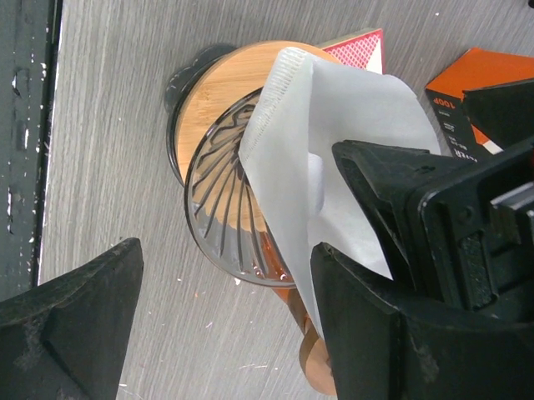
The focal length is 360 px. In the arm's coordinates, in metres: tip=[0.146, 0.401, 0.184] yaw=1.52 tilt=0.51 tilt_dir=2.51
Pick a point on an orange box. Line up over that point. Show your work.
Orange box: at (484, 68)
Going straight down, the gripper lands at: (210, 219)
Error right in the picture ≈ 0.262 m
Error up in the picture ≈ 0.051 m
Picture right, in the arm's axes = (cos(yaw), sin(yaw)) = (cos(1.52), sin(1.52)) = (0.051, 0.999)
Picture up, in the arm's axes = (-sin(yaw), cos(yaw)) = (-0.999, 0.051)
Move = error right × picture right + error up × picture up = 0.262 × (0.051, 0.999) + 0.051 × (-0.999, 0.051) = (-0.038, 0.264) m
Goal = tip + move = (0.146, 0.401) + (-0.038, 0.264) = (0.108, 0.665) m
Distance to move = √((-0.038)² + 0.264²) = 0.267 m
Lined up already (within 0.02 m)? 0.267 ≥ 0.02, so no
